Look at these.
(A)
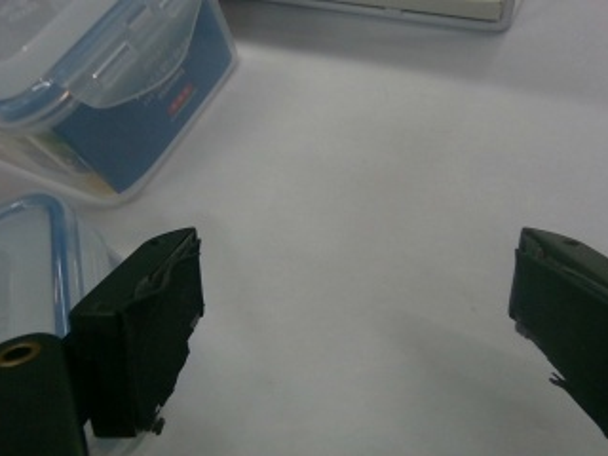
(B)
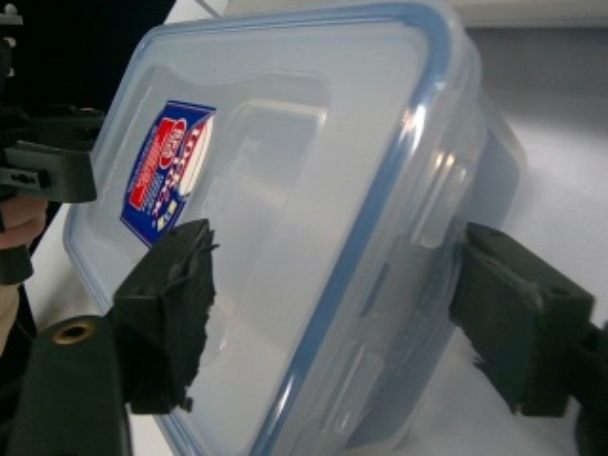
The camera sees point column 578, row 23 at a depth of 5.6 inches.
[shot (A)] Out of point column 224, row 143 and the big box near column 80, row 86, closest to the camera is the big box near column 80, row 86.
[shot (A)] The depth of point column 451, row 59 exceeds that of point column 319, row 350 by 2.2 inches.
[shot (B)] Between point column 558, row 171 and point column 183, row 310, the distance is 4.8 inches.
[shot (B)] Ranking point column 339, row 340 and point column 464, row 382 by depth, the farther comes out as point column 464, row 382.
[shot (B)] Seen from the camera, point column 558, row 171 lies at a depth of 5.2 inches.
